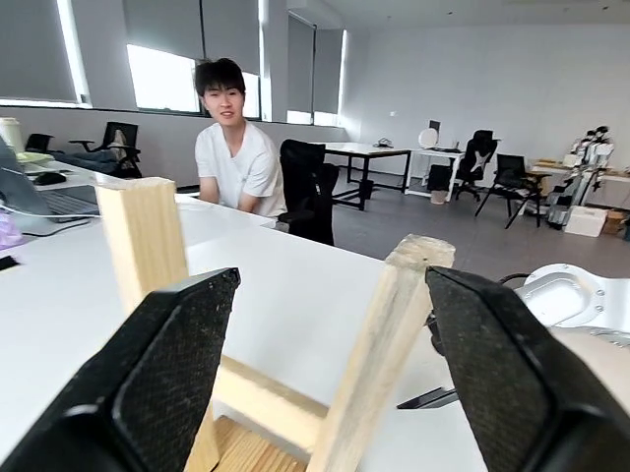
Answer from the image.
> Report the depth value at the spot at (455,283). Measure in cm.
It's roughly 8.0 centimetres from the lens.
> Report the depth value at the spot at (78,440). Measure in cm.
It's roughly 4.4 centimetres from the lens.
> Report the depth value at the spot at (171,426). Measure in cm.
It's roughly 6.1 centimetres from the lens.
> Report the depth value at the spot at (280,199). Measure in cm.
It's roughly 115.4 centimetres from the lens.
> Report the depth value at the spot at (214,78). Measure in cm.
It's roughly 95.5 centimetres from the lens.
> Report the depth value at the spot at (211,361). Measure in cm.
It's roughly 7.9 centimetres from the lens.
